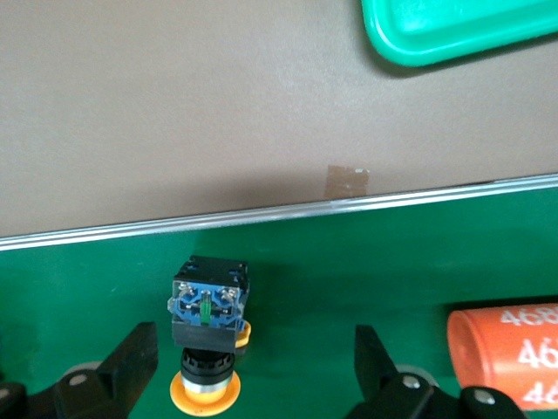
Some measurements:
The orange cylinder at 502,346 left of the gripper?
no

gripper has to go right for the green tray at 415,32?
yes

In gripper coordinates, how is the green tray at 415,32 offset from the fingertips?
3.8 in right, 6.5 in up, 2.6 in forward

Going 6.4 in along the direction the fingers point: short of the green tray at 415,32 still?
no

